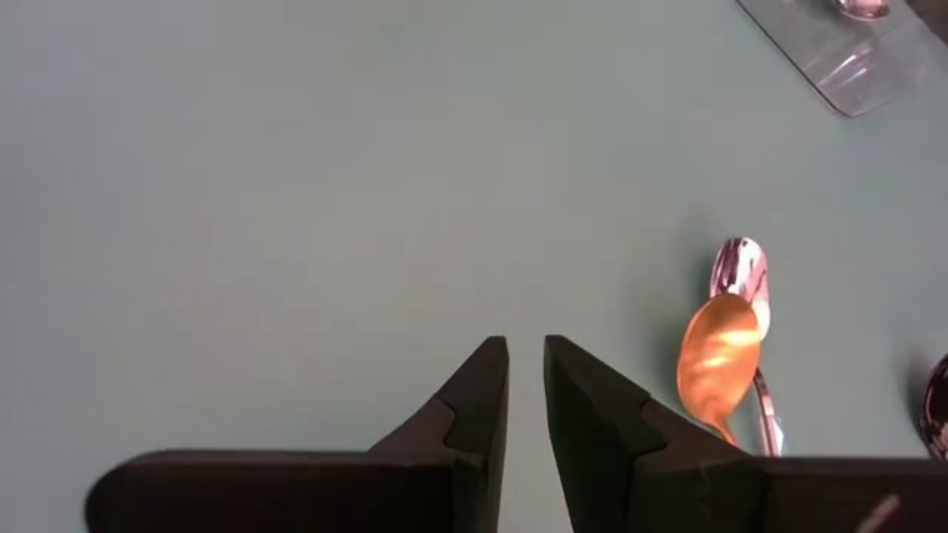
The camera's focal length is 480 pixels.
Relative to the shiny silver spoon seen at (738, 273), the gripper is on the left.
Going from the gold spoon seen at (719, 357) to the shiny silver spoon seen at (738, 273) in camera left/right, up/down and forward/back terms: 0.02 metres right, 0.03 metres up and 0.03 metres forward.
